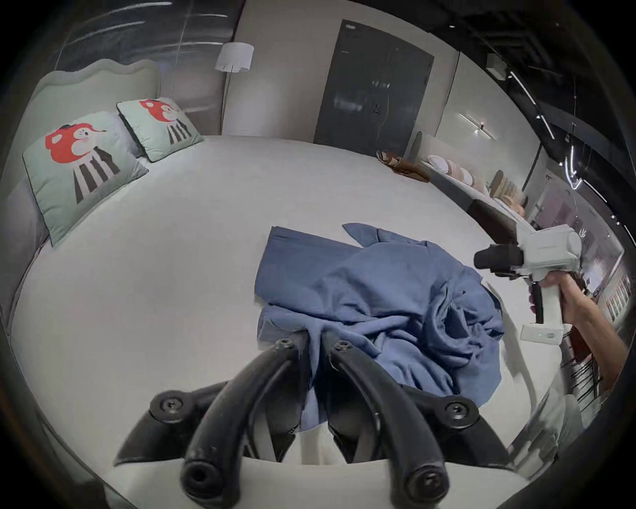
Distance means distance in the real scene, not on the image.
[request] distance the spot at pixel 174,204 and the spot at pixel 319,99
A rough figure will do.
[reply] 265 centimetres
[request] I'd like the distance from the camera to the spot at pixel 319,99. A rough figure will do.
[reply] 202 centimetres
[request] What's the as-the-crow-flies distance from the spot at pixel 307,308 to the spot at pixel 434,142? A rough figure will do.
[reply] 332 centimetres
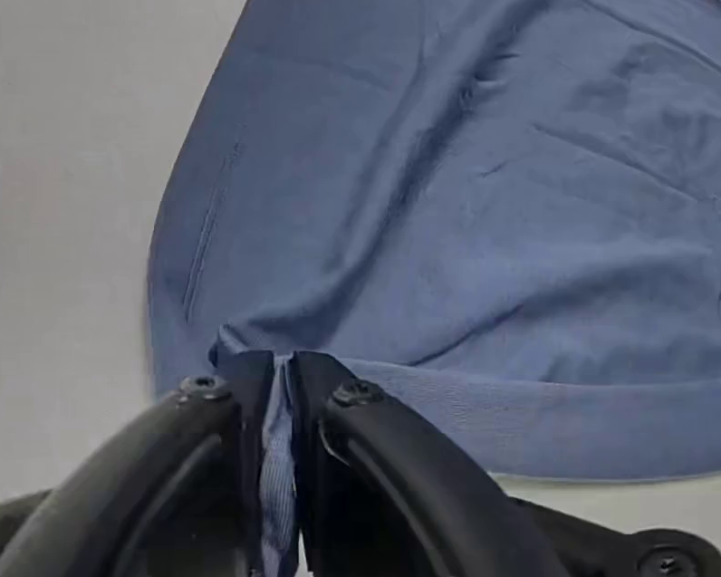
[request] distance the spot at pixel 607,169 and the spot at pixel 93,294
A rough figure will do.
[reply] 22 centimetres
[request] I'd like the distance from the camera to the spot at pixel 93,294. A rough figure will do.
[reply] 14 centimetres
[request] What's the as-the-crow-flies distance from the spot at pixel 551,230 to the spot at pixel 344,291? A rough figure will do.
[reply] 9 centimetres
